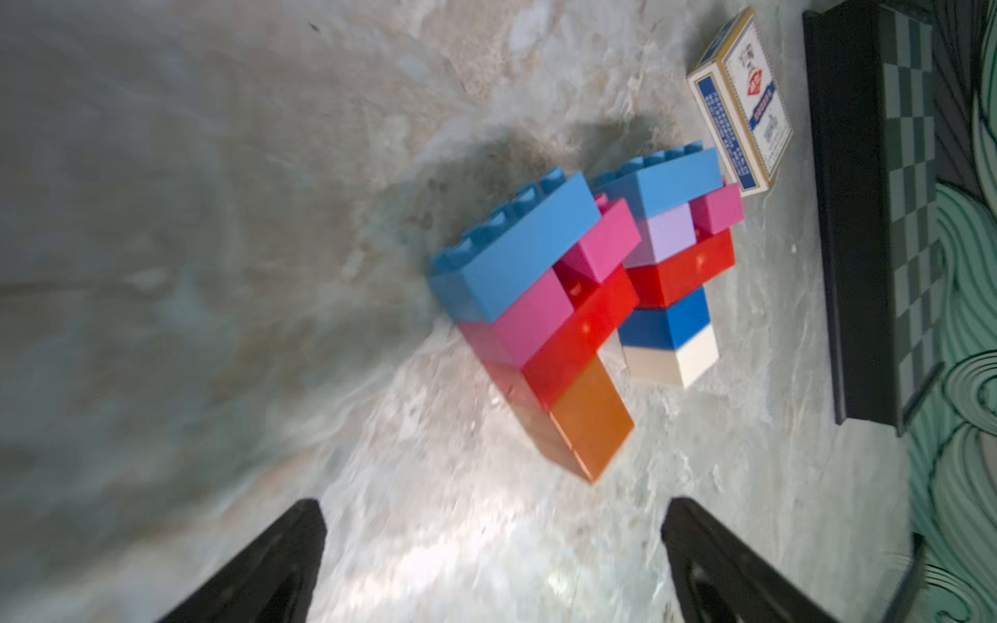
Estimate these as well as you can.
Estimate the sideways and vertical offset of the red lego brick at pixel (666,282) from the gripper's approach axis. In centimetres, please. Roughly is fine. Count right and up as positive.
(+8, +3)
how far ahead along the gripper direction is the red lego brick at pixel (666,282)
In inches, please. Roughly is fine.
4
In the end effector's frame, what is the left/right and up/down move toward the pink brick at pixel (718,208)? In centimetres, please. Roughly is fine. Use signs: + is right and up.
(+12, +5)
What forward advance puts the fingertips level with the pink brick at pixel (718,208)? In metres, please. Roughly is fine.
0.12
